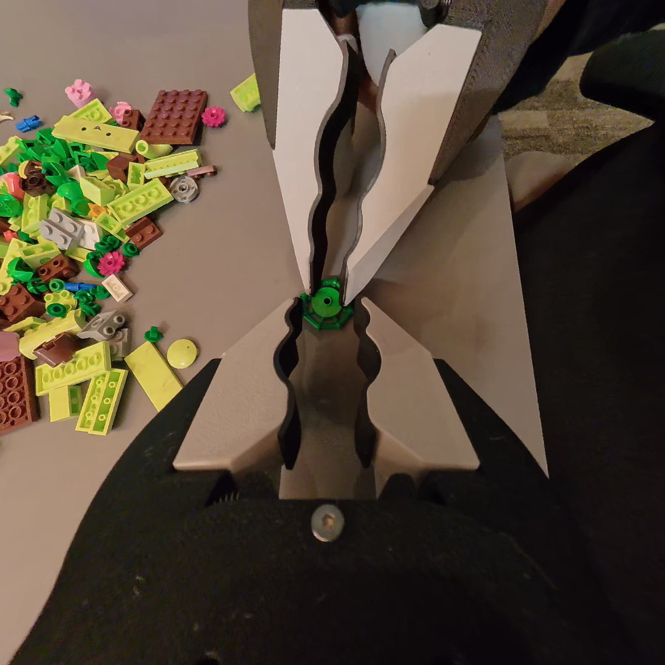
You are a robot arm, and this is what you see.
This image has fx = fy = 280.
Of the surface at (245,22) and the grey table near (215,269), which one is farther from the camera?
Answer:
the surface at (245,22)
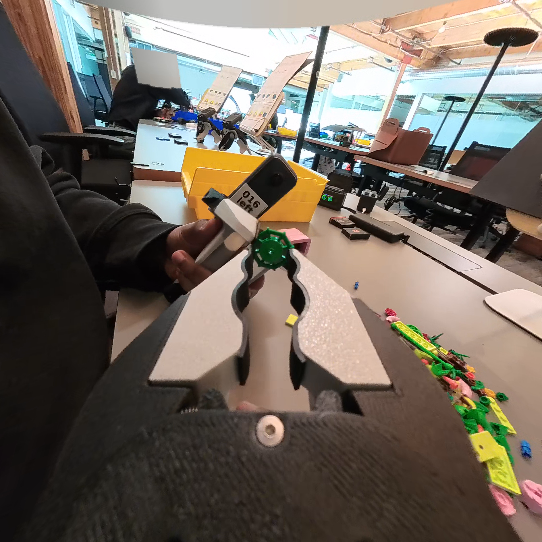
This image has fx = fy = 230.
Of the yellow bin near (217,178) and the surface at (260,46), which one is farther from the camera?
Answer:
the surface at (260,46)
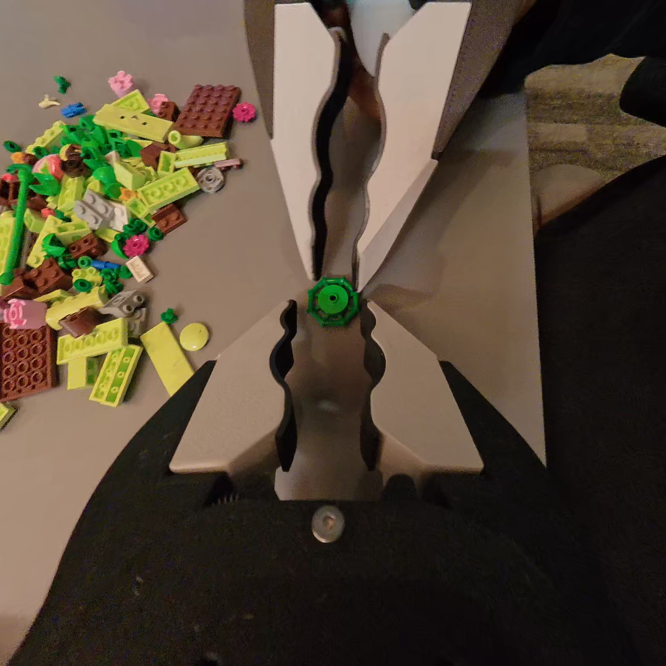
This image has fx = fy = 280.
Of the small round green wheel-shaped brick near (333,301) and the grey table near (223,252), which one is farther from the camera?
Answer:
the grey table
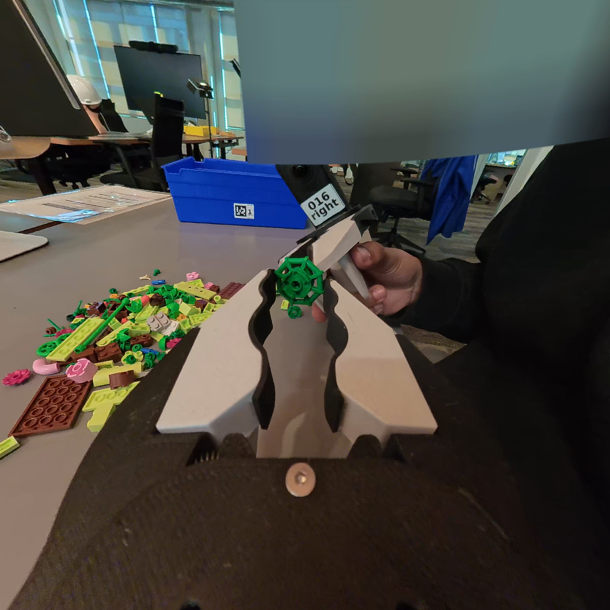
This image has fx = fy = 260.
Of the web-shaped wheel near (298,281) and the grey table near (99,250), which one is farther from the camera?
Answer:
the grey table
